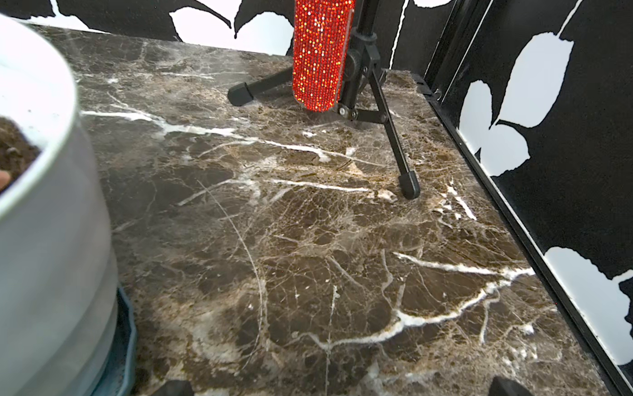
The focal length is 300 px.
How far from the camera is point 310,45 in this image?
21.0 centimetres

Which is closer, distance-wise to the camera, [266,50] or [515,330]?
[515,330]

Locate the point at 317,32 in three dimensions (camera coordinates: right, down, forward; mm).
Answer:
(1, -99, 203)

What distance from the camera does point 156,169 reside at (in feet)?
0.76

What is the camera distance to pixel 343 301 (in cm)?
18.8

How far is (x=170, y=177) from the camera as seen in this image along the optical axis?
0.23m

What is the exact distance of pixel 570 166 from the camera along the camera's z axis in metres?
0.28

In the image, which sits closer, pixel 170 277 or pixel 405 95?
pixel 170 277

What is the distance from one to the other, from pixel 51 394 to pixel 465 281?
223 millimetres

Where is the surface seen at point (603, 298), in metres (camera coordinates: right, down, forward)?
(0.259, 0.085, 0.252)

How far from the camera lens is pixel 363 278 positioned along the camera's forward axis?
20.1cm

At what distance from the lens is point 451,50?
0.43 m

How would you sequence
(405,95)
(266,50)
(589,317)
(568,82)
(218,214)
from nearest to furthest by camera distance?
(218,214)
(589,317)
(568,82)
(405,95)
(266,50)

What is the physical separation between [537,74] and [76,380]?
0.43 meters

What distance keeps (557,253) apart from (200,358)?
33.8 cm

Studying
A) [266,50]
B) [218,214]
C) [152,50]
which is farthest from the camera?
[266,50]

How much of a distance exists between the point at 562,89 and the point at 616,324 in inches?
8.32

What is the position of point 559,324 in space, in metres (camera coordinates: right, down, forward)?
(0.174, 0.084, 0.201)

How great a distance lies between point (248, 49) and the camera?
0.40 m

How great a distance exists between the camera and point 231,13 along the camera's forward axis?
1.237ft

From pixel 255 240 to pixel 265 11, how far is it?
0.950 feet

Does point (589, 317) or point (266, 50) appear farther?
point (266, 50)

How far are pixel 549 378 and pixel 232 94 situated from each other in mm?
317
